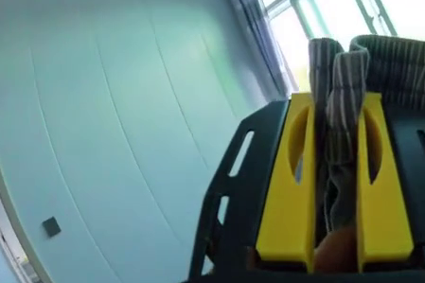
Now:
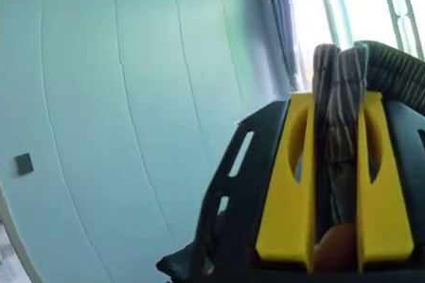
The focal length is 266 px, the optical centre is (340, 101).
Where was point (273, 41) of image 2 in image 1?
[259, 65]
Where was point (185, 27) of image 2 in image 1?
[172, 72]
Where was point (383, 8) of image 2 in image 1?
[356, 12]
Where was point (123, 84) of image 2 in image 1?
[125, 138]
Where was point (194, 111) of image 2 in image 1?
[196, 148]
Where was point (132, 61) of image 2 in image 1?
[128, 114]
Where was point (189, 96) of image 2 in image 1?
[188, 135]
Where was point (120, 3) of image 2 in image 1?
[107, 63]
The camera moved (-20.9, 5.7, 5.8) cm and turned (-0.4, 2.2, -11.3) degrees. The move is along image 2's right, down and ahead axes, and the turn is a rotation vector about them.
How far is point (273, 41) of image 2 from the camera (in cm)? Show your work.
Same point in image 1: (259, 65)
Lens distortion: small
Without the rotation = (259, 65) rotated by (0.4, -2.2, 11.3) degrees = (257, 46)
Disparity in x = 257 − 273 = -16 px
Pixels from centre = 257 − 340 = -83 px
Depth = (focal length × move right − pixels from centre × move ahead) / disparity = (266 × (-20.9) − (-83) × 5.8) / (-16) = (-5559.4 − (-481.4)) / (-16) = -5078 / (-16) = 317.4 cm
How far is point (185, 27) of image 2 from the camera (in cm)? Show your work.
Same point in image 1: (172, 72)
Lens distortion: too large to triangulate
Estimated depth ≈ 220.1 cm
